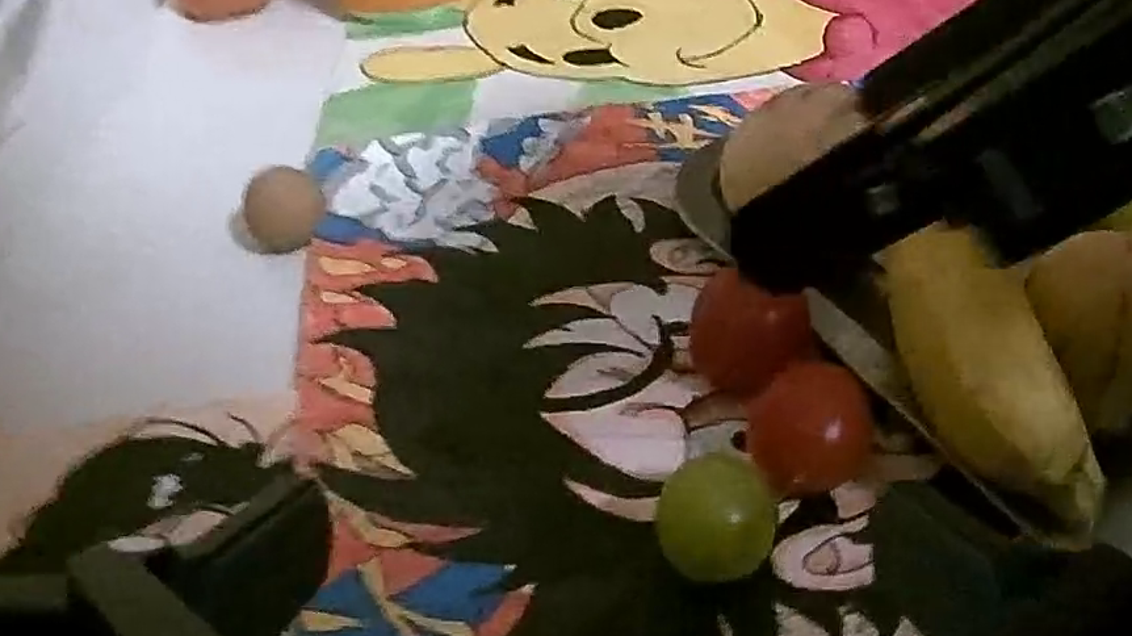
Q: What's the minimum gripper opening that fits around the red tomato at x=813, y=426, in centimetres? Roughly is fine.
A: Roughly 3 cm.
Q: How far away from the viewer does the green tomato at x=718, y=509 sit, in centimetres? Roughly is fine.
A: The depth is 19 cm.
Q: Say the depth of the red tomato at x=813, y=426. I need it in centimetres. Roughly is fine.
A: Estimated at 20 cm.
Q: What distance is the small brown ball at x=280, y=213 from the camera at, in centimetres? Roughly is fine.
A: 29 cm or so.
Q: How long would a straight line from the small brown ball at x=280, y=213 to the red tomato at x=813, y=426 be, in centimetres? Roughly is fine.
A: About 18 cm apart.
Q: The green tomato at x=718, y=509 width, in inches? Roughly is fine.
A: Probably around 1 in.
